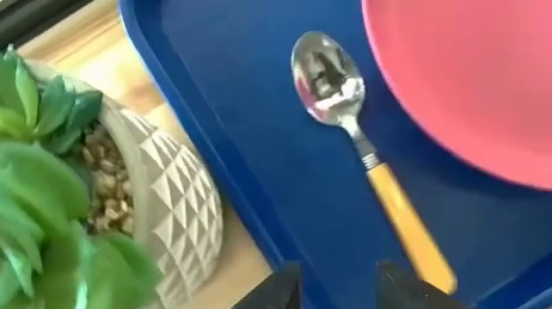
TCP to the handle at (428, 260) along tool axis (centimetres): 13
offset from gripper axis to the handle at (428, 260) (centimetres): right: 7 and down: 6
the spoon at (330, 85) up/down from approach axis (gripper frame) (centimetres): up: 5
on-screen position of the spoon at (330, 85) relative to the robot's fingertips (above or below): above
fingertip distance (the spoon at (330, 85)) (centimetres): 18
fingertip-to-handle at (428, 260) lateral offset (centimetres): right: 7
